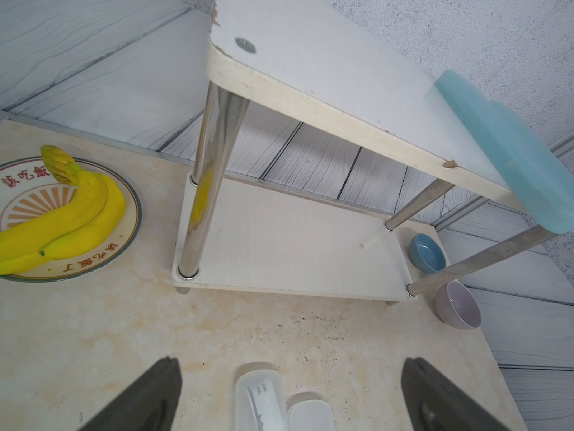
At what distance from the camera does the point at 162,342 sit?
12.96 inches

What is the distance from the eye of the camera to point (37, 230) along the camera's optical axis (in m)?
0.28

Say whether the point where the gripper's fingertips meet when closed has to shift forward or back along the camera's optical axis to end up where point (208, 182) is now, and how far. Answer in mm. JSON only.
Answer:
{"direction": "forward", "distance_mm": 110}

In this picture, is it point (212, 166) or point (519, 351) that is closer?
point (212, 166)

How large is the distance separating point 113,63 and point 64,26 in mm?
58

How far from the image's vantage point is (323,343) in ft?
1.44

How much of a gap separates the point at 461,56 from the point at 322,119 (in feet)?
1.52

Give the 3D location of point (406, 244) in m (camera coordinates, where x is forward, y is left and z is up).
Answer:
(0.714, -0.353, -0.081)

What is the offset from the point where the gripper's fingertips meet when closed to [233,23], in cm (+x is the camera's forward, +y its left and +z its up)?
(4.9, 2.9, 15.7)

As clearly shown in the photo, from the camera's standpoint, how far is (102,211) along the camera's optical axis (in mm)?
334

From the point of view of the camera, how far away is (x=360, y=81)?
192 millimetres

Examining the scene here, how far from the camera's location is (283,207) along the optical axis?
48.3 centimetres

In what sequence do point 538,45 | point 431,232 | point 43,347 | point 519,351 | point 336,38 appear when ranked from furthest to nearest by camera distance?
1. point 431,232
2. point 519,351
3. point 538,45
4. point 43,347
5. point 336,38

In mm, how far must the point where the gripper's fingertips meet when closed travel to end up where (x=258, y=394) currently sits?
323

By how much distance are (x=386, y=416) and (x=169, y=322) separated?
40.6 centimetres

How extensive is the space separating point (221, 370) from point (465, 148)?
392mm

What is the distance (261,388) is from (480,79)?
25.74 inches

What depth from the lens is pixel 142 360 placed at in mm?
309

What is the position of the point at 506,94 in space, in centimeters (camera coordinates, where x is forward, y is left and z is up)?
(51.3, -44.8, 23.2)

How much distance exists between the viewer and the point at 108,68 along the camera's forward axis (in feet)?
1.25

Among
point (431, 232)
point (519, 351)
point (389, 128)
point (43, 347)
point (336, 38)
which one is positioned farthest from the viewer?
point (431, 232)

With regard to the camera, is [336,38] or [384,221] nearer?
[336,38]

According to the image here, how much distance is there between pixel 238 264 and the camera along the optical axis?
14.73 inches

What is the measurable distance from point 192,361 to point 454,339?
62.7cm

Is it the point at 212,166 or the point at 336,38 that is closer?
the point at 212,166

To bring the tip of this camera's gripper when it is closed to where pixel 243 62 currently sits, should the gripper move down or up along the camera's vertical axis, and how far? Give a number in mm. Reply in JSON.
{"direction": "up", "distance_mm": 127}

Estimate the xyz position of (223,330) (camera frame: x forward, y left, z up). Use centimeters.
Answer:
(37.3, 10.1, -17.1)
